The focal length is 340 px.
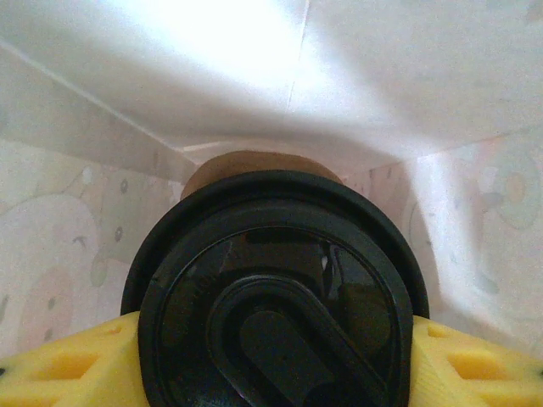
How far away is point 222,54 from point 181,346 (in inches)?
2.71

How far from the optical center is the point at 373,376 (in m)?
0.081

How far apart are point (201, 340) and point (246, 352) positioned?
11 millimetres

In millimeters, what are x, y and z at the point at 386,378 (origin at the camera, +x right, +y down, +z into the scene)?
(28, 42, 81)

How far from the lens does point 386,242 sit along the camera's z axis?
0.094 meters

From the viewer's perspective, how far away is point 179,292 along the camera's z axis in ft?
0.272

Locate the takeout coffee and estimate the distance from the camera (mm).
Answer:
[273, 292], 82 mm

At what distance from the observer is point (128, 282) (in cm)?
9.2

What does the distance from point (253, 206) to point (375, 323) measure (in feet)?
0.138

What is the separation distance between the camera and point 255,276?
0.270 ft

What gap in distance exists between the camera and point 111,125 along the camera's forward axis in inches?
4.02

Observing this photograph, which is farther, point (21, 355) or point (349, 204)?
point (349, 204)

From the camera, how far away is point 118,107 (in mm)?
101

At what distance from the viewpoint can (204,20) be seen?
0.199ft

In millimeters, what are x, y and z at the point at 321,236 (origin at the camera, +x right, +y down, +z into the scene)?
(12, 7, 83)

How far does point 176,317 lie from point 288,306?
0.028 metres

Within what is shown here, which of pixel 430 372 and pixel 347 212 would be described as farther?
pixel 347 212

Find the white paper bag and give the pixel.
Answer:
(356, 76)
